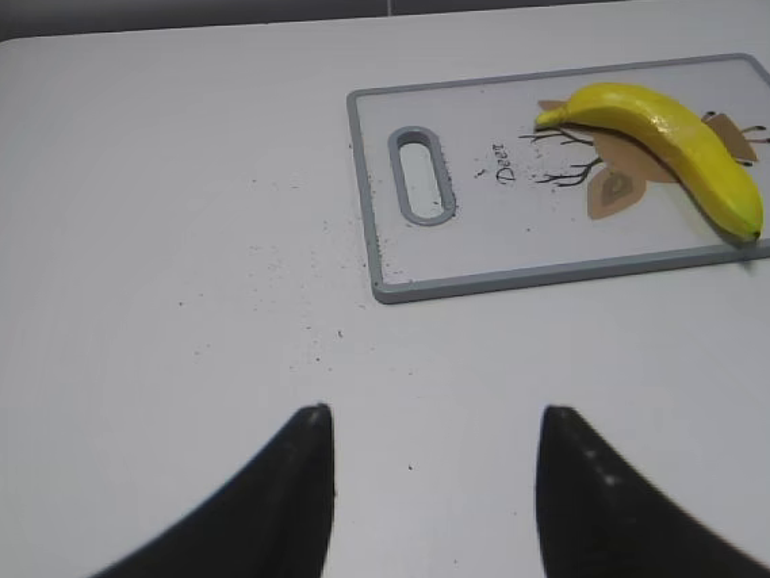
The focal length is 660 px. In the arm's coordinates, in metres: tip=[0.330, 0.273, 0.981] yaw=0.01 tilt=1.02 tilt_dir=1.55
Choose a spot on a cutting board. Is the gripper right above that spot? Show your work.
Cutting board: at (433, 264)
Where the gripper would land: below the picture
Offset right in the picture ≈ 0.015 m
Offset up in the picture ≈ 0.232 m
Picture right, in the arm's axes = (cos(yaw), sin(yaw)) = (cos(0.01), sin(0.01)) = (1.000, 0.010)
Picture up, in the arm's axes = (-sin(yaw), cos(yaw)) = (-0.010, 1.000)
Move = offset right × picture right + offset up × picture up = 0.015 × (1.000, 0.010) + 0.232 × (-0.010, 1.000) = (0.013, 0.232) m
New position = tip + move = (0.330, 0.273) + (0.013, 0.232) = (0.343, 0.505) m
Length of the move = √(0.013² + 0.232²) = 0.232 m
Lined up (within 0.02 m)? 0.232 ≥ 0.02, so no
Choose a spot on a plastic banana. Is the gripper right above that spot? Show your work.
Plastic banana: at (663, 142)
Where the gripper would land: below the picture
Offset right in the picture ≈ 0.180 m
Offset up in the picture ≈ 0.329 m
Picture right, in the arm's axes = (cos(yaw), sin(yaw)) = (cos(0.01), sin(0.01)) = (1.000, 0.010)
Picture up, in the arm's axes = (-sin(yaw), cos(yaw)) = (-0.010, 1.000)
Move = offset right × picture right + offset up × picture up = 0.180 × (1.000, 0.010) + 0.329 × (-0.010, 1.000) = (0.177, 0.331) m
New position = tip + move = (0.330, 0.273) + (0.177, 0.331) = (0.507, 0.604) m
Length of the move = √(0.177² + 0.331²) = 0.375 m
Lined up (within 0.02 m)? 0.375 ≥ 0.02, so no
